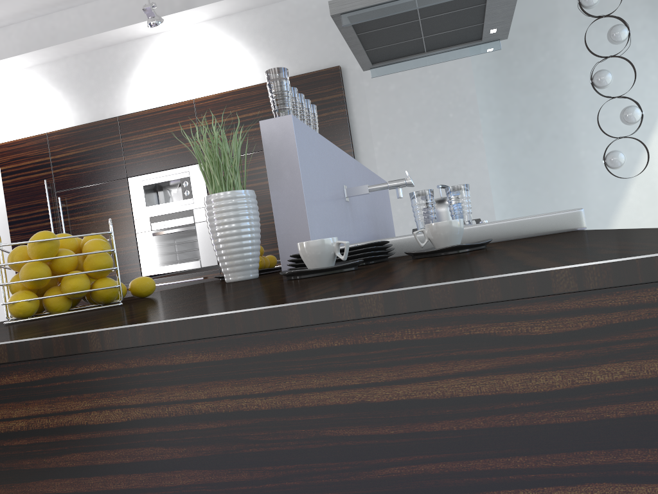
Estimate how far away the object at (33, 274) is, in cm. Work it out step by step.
Edge pixels: (19, 274), (51, 274)
Actual size ≈ 6.0 cm
Size in the image = 51 − 19 = 32 px
Focal length ≈ 570 px
Distance = focal length × actual size ÷ size in the image = 570 × 6.0 ÷ 32 = 106.9 cm
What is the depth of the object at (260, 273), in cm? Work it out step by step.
Edge pixels: (216, 278), (281, 268)
Actual size ≈ 23.2 cm
Size in the image = √((281 − 216)² + (278 − 268)²) = 66 px
Distance = focal length × actual size ÷ size in the image = 570 × 23.2 ÷ 66 = 200.4 cm
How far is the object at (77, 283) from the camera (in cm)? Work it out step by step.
Edge pixels: (60, 285), (90, 285)
Actual size ≈ 5.6 cm
Size in the image = 90 − 60 = 30 px
Distance = focal length × actual size ÷ size in the image = 570 × 5.6 ÷ 30 = 106.4 cm
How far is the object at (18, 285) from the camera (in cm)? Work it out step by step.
Edge pixels: (16, 272), (26, 289)
Actual size ≈ 3.7 cm
Size in the image = √((26 − 16)² + (289 − 272)²) = 20 px
Distance = focal length × actual size ÷ size in the image = 570 × 3.7 ÷ 20 = 105.5 cm
